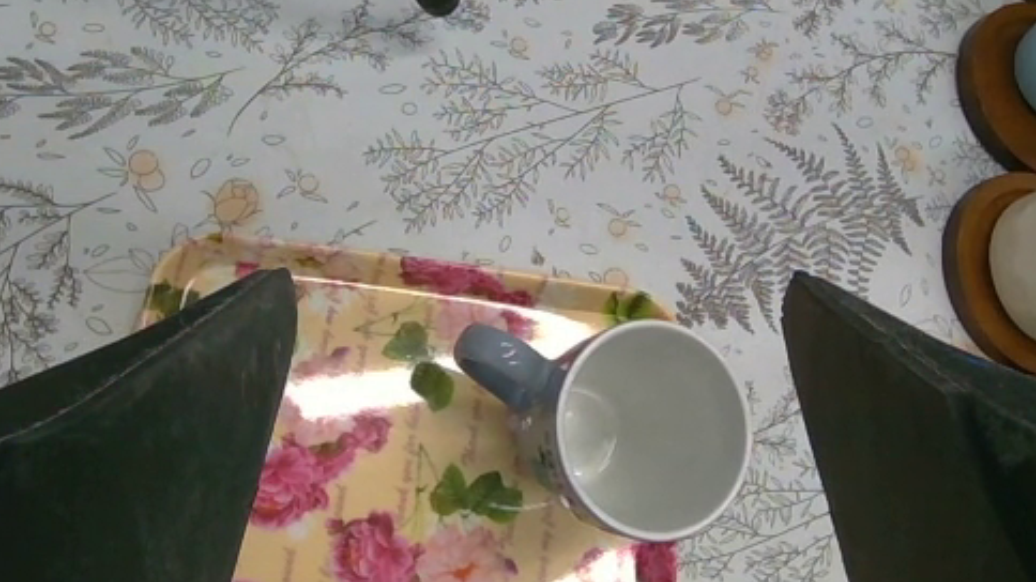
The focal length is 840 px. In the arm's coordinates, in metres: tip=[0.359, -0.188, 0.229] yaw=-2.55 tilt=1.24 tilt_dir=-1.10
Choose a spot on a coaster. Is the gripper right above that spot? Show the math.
Coaster: pixel (985, 322)
Going straight down, the gripper lands at: (383, 398)
Error right in the image: about 0.293 m
Error up in the image: about 0.045 m
Image right, in the arm's axes = (cos(yaw), sin(yaw)) = (cos(-2.55), sin(-2.55)) = (-0.830, -0.558)
Image up, in the arm's axes = (-sin(yaw), cos(yaw)) = (0.558, -0.830)
Move = error right * image right + error up * image up = 0.293 * (-0.830, -0.558) + 0.045 * (0.558, -0.830) = (-0.218, -0.201) m
Goal = tip + move = (0.359, -0.188) + (-0.218, -0.201) = (0.141, -0.389) m
Distance to move = sqrt((-0.218)^2 + (-0.201)^2) = 0.297 m
Lined up (within 0.02 m)? 0.297 >= 0.02, so no
